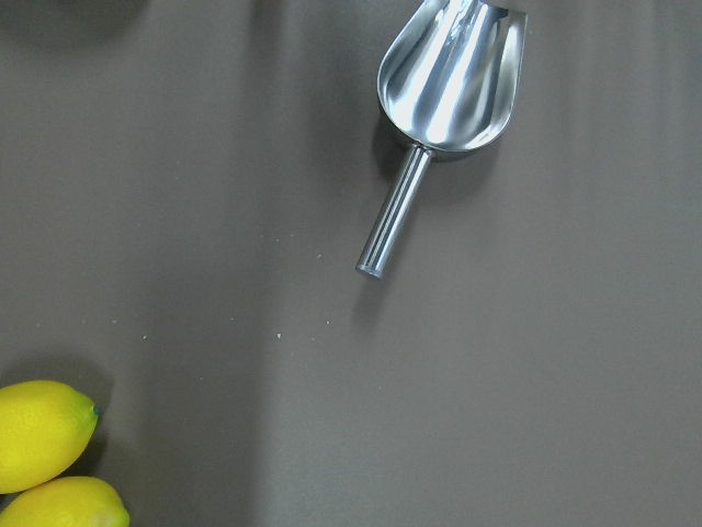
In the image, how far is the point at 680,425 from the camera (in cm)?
38.2

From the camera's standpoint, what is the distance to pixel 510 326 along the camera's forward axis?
1.256ft

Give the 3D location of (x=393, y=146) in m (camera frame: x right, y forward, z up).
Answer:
(0.031, 0.388, 0.088)

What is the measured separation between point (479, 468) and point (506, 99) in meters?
0.268

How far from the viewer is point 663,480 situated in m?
0.379

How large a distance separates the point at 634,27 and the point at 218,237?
1.197 ft

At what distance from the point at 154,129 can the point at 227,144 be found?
5.6 cm

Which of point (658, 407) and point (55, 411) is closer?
point (55, 411)

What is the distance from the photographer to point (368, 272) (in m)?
0.325

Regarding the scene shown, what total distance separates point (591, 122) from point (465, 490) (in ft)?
0.972

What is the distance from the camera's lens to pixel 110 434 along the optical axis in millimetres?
368

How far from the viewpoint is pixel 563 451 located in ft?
1.242

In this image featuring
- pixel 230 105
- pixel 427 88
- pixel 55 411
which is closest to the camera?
pixel 55 411

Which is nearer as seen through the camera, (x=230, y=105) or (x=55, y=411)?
(x=55, y=411)

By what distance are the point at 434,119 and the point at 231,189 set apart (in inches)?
6.22

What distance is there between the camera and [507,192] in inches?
15.31

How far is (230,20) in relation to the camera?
39.0 cm

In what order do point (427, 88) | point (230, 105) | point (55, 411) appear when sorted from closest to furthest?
1. point (55, 411)
2. point (427, 88)
3. point (230, 105)

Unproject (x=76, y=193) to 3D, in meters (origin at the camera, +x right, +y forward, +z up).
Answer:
(-0.206, 0.378, 0.051)

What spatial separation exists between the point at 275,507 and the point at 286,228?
0.204m

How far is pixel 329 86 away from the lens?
0.389 metres

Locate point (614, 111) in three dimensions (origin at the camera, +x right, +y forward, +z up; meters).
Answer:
(0.205, 0.396, 0.117)
